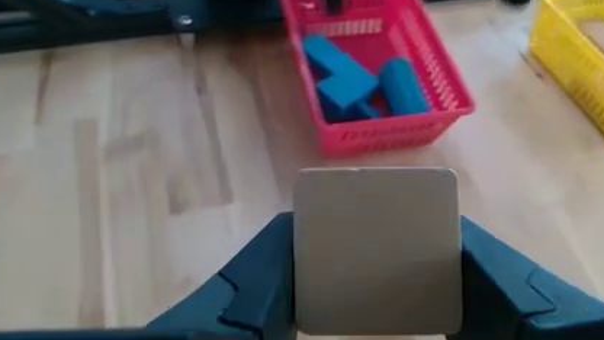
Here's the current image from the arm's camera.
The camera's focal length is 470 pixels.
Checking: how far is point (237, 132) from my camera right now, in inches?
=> Close to 14.3 in.
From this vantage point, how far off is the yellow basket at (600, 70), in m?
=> The yellow basket at (600, 70) sits about 0.370 m away.
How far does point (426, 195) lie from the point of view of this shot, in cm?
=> About 8.7 cm from the camera.
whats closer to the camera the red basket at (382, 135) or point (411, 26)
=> I'd say the red basket at (382, 135).
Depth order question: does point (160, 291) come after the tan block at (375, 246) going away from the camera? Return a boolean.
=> true
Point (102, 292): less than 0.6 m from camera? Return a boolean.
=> true
